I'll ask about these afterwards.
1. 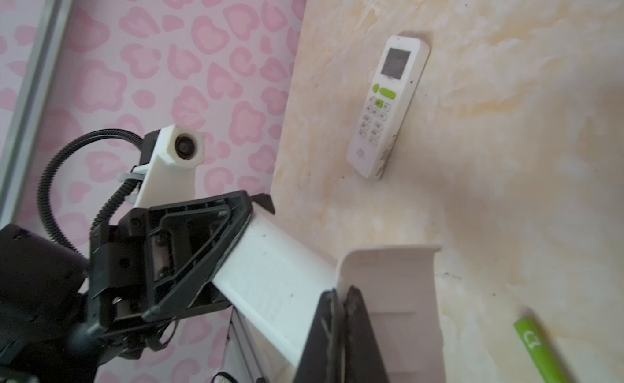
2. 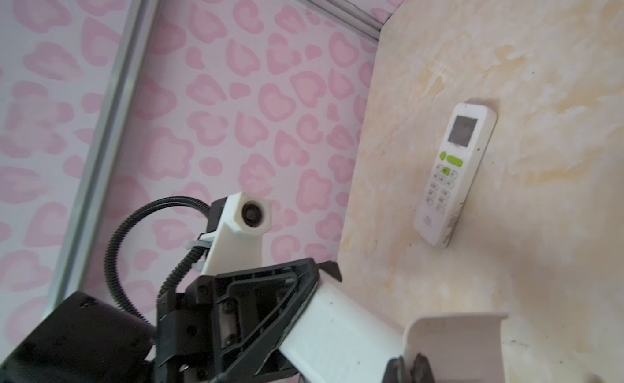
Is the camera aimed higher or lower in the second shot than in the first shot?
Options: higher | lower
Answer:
higher
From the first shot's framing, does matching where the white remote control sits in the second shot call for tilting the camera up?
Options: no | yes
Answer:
yes
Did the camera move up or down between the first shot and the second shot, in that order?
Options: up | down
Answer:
up
